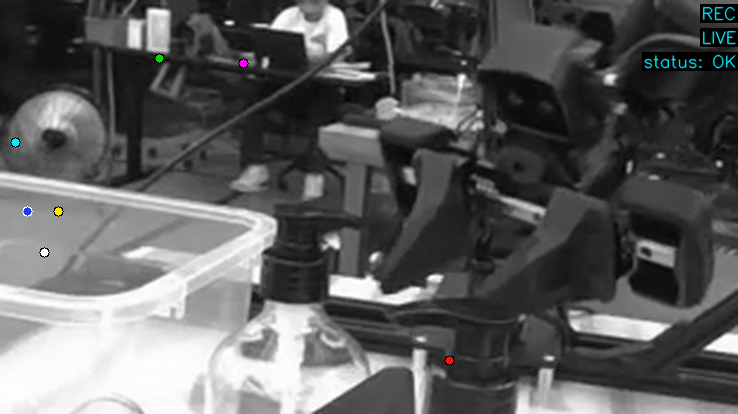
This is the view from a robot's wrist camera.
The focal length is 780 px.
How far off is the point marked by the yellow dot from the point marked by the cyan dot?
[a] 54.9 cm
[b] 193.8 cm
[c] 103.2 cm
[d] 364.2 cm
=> d
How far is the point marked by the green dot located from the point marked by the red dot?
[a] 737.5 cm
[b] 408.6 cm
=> b
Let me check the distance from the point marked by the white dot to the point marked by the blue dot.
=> 2.6 cm
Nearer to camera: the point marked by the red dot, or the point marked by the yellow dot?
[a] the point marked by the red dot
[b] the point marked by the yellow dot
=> a
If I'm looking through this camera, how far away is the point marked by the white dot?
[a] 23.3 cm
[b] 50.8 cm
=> b
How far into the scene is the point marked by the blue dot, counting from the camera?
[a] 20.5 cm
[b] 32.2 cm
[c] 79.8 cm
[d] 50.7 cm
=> d
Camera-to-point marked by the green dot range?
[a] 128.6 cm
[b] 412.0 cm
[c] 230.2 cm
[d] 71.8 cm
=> b
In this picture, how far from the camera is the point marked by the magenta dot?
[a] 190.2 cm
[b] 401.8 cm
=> b
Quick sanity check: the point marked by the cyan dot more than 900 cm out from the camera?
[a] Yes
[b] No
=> b
